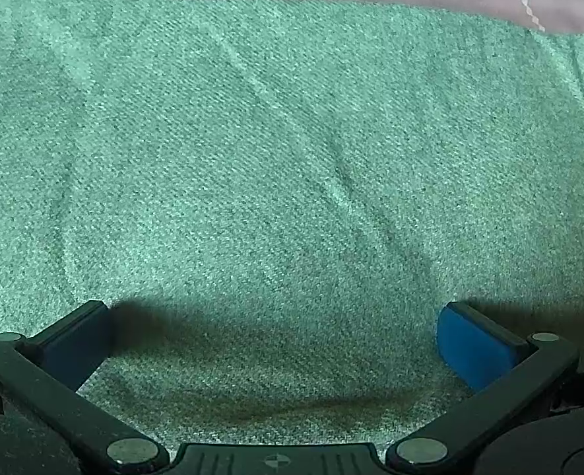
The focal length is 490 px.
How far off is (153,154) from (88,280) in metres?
0.05

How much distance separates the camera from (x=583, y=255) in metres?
0.15

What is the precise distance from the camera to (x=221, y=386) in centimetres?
13.1

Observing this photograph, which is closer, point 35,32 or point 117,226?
point 117,226

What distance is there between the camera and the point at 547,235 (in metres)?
0.15

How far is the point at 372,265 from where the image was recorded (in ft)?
0.48

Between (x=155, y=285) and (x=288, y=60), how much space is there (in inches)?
4.08

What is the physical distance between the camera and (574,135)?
0.17 m

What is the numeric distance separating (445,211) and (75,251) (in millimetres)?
120

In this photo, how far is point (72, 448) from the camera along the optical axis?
6.6 centimetres

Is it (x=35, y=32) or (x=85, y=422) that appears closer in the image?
(x=85, y=422)

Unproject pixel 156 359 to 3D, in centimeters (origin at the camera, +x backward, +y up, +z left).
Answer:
(-13.4, -3.5, 3.8)

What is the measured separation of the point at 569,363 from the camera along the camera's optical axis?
0.276ft

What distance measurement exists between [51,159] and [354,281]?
0.12 metres

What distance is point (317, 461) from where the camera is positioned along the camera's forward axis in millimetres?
64

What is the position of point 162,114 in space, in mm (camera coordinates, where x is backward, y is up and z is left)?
(-176, 45, 48)

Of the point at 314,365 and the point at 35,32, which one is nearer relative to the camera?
the point at 314,365
